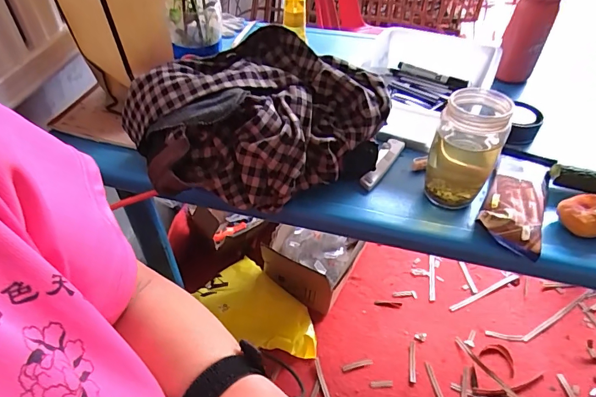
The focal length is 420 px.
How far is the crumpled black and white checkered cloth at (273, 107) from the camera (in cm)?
52.2
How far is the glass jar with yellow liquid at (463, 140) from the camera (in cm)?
50.6
